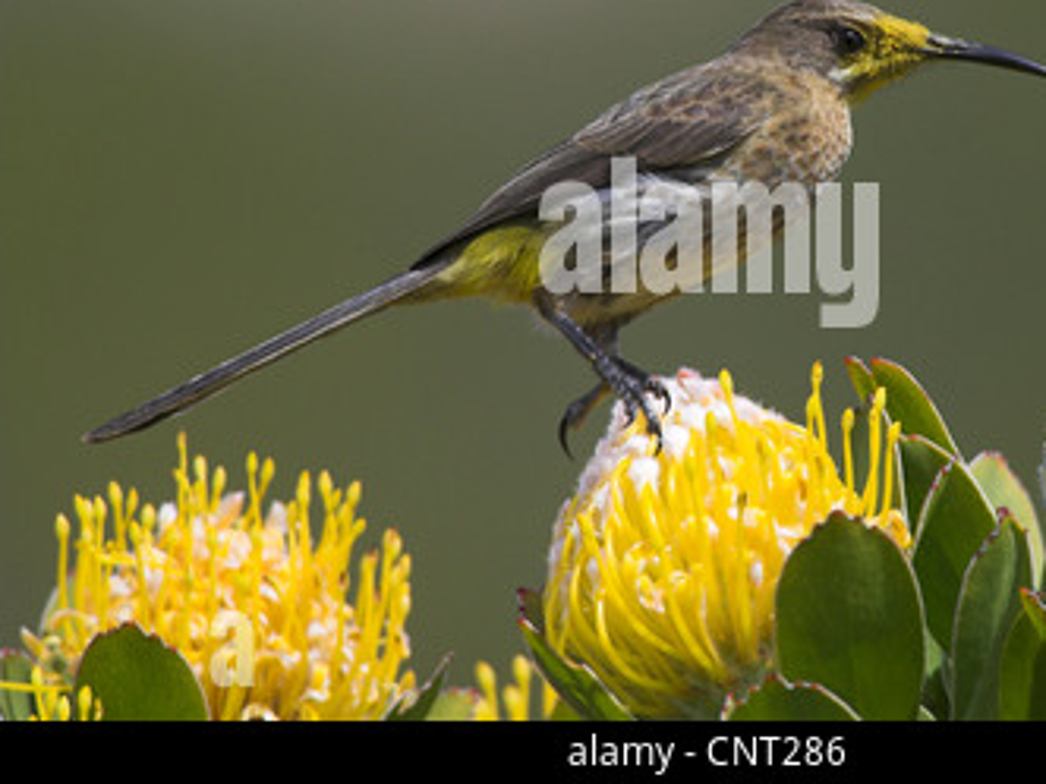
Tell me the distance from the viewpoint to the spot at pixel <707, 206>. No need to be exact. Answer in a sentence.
The range from the camera to the spot at pixel <707, 206> is 89 cm.
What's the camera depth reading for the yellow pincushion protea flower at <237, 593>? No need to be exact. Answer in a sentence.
From the viewpoint of this photo, the yellow pincushion protea flower at <237, 593> is 65 cm away.
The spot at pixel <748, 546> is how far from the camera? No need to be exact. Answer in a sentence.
Relative to the camera, the spot at pixel <748, 546> sits at a depth of 60 cm.
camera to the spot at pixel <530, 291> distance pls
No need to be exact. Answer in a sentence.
The estimated depth of the spot at pixel <530, 291> from the camera is 89 cm.
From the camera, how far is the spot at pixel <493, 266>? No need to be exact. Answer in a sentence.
From the viewpoint of this photo, the spot at pixel <493, 266> is 88 cm away.
